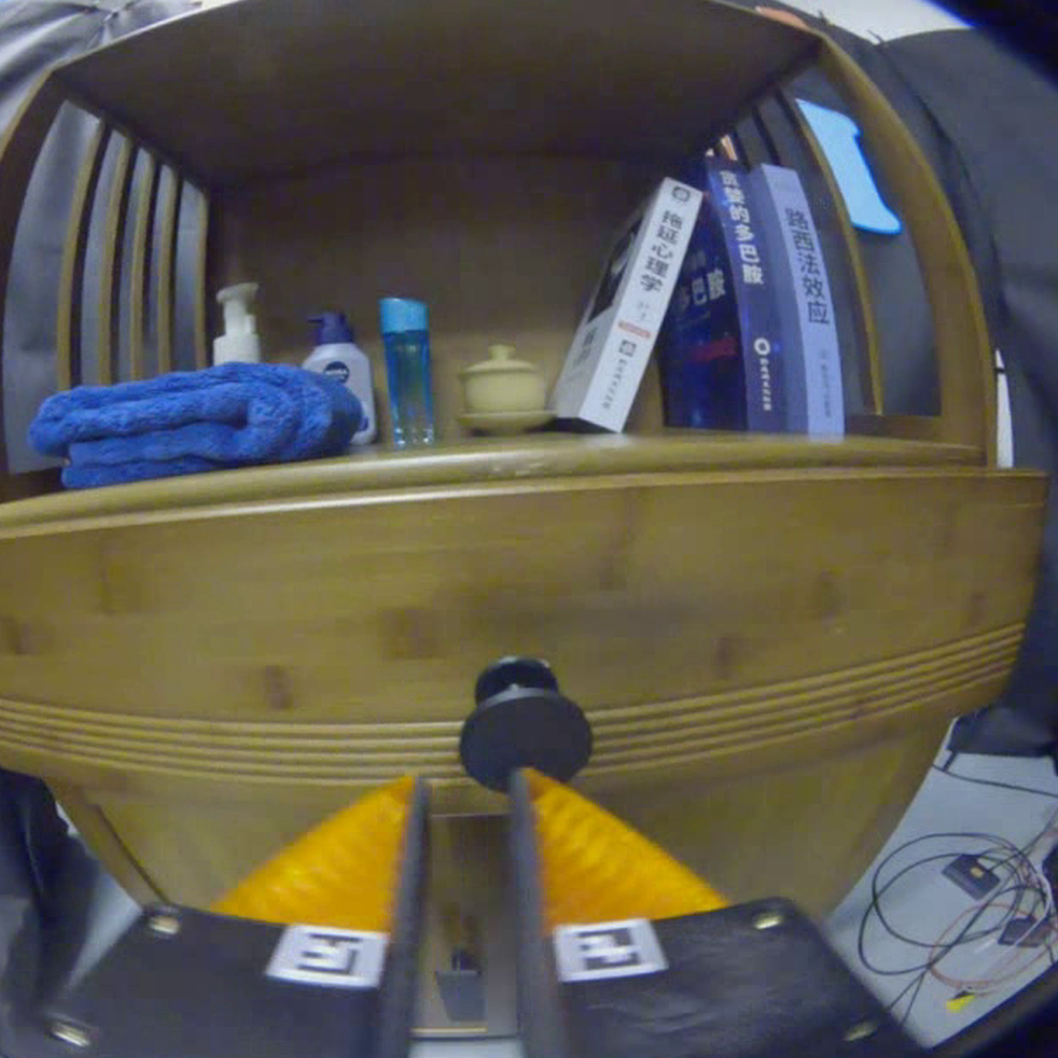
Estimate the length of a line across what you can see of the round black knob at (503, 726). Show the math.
Actual span ≈ 3.5 cm
Endpoints: (459, 734), (583, 713)
Span in pixels = sqrt((583 - 459)^2 + (734 - 713)^2) = 126 px
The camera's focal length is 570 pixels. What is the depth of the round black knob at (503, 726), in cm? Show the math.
Depth = focal length * actual span / span in pixels = 570 * 3.5 / 126 = 15.8 cm
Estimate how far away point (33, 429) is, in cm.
24.3
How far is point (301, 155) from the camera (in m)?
0.420
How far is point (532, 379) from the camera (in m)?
0.432
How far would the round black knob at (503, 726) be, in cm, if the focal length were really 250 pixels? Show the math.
Depth = focal length * actual span / span in pixels = 250 * 3.5 / 126 = 6.9 cm
